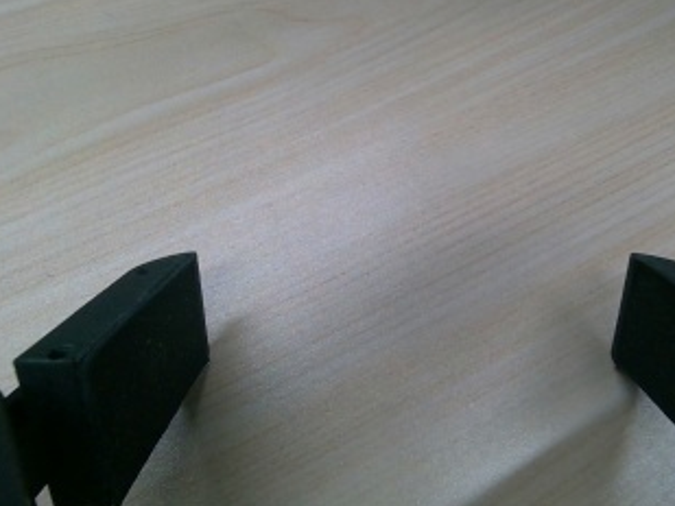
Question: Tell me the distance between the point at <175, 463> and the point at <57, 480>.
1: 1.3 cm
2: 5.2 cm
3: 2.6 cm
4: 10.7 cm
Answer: 2

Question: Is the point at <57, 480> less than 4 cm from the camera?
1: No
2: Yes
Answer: 1

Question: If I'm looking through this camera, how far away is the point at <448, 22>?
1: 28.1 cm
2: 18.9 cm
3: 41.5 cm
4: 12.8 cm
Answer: 2

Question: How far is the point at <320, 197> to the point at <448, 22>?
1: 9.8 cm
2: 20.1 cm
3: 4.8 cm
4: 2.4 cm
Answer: 1

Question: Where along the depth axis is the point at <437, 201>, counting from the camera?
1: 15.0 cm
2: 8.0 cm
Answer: 1

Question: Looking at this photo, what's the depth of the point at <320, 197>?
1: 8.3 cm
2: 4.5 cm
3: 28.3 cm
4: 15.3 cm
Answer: 4

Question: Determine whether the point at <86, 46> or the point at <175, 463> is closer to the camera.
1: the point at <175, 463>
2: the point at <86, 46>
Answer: 1

